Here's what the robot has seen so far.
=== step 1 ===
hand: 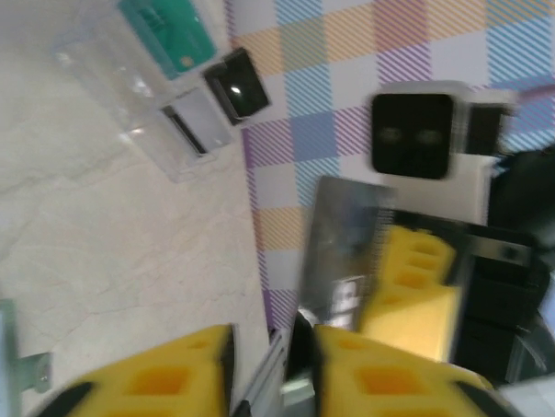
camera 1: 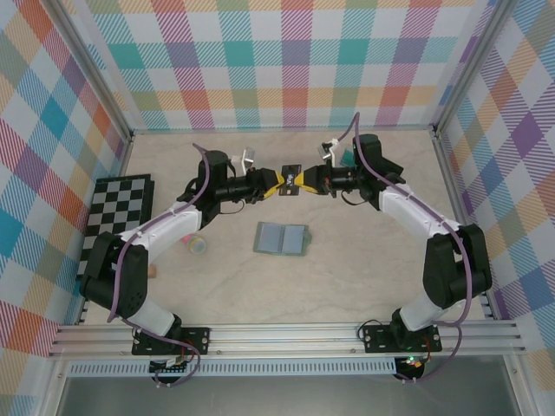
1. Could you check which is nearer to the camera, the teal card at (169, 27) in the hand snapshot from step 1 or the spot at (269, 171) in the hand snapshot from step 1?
That would be the teal card at (169, 27) in the hand snapshot from step 1.
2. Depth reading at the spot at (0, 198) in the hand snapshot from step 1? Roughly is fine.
Estimated at 24 cm.
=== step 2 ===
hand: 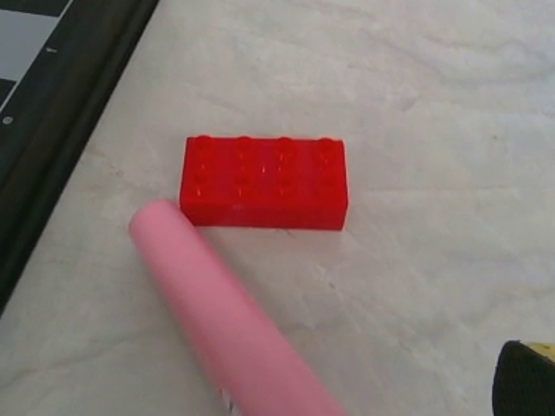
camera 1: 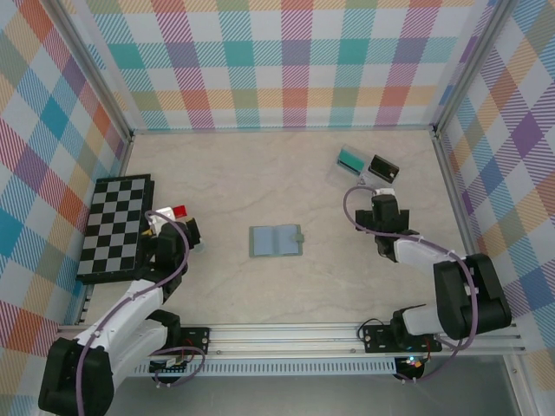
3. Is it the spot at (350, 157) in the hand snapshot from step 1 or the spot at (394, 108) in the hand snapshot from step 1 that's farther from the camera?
That's the spot at (350, 157) in the hand snapshot from step 1.
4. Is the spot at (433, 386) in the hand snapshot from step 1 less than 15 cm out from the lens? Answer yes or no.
Yes.
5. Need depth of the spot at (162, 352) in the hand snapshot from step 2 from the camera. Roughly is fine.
That's 20 cm.
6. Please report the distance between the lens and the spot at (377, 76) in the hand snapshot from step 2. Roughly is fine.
I'd say 28 cm.
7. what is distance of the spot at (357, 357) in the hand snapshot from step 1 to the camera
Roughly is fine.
Estimated at 7 cm.
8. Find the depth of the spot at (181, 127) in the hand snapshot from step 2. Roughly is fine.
26 cm.
